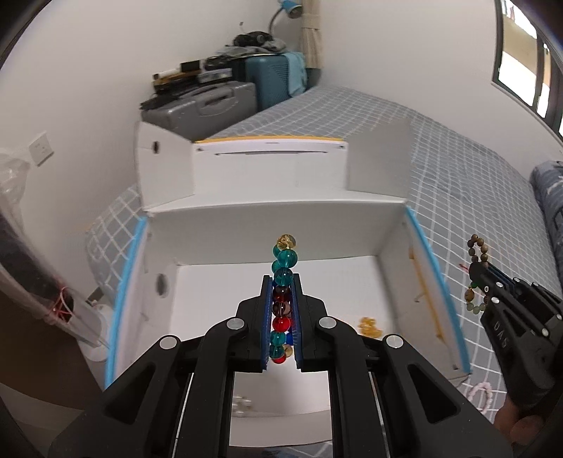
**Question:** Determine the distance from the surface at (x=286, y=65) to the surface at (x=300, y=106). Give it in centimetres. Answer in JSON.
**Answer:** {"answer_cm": 25.7}

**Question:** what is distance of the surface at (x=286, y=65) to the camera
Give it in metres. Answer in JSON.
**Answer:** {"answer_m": 0.810}

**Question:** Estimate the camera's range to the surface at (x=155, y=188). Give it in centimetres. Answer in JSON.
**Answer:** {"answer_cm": 24.9}

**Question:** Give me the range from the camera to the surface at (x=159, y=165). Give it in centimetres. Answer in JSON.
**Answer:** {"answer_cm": 26.4}

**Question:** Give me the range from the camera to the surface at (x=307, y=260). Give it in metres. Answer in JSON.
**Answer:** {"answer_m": 0.327}

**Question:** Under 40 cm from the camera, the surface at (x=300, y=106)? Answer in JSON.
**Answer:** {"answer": false}

